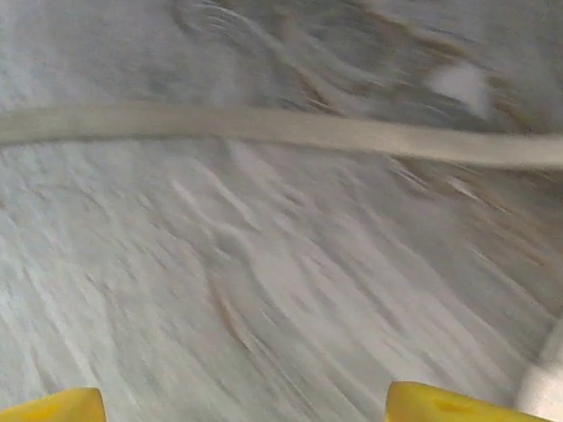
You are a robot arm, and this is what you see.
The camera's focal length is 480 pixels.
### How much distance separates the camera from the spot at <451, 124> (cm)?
~17.0 cm.

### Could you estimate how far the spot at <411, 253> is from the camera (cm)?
~15.7 cm.

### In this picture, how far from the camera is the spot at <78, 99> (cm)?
~16.7 cm.

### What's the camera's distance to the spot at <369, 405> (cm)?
~14.3 cm.

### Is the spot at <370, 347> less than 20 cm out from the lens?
Yes.

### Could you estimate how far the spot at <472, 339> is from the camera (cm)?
~15.0 cm.

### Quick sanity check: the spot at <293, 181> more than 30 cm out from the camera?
No.

